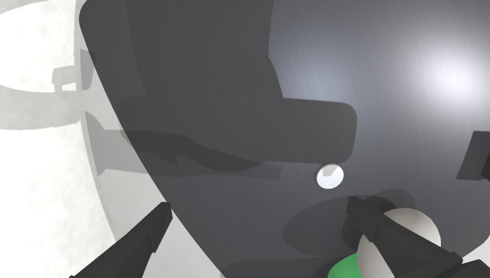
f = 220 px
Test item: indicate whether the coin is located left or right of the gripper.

Pretty sure it's right.

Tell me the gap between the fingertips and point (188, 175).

About 7.0 centimetres straight-line.

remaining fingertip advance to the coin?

Still 3.3 centimetres.

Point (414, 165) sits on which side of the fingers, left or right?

Right, judging by the image.

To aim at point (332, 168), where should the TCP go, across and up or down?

4.9 centimetres right and 0.9 centimetres up, then it's aligned.

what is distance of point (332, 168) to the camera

Close to 13.4 centimetres.

